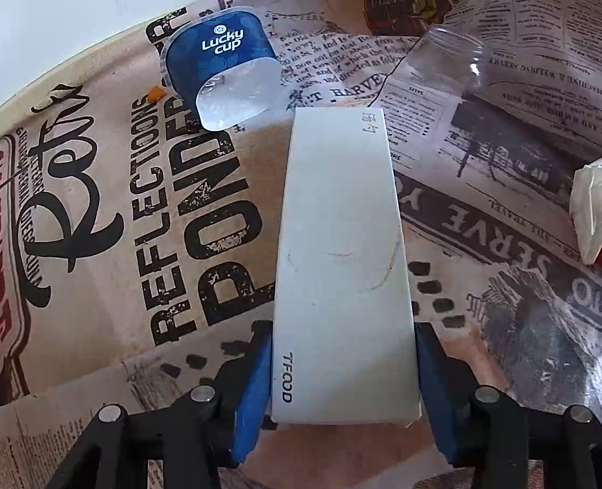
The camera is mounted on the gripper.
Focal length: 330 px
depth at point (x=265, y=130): 195 millimeters.
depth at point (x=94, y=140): 214 millimeters.
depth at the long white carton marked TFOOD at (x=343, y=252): 127 millimeters.
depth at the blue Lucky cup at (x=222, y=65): 152 millimeters.
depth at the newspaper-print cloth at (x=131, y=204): 177 millimeters.
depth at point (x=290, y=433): 114 millimeters.
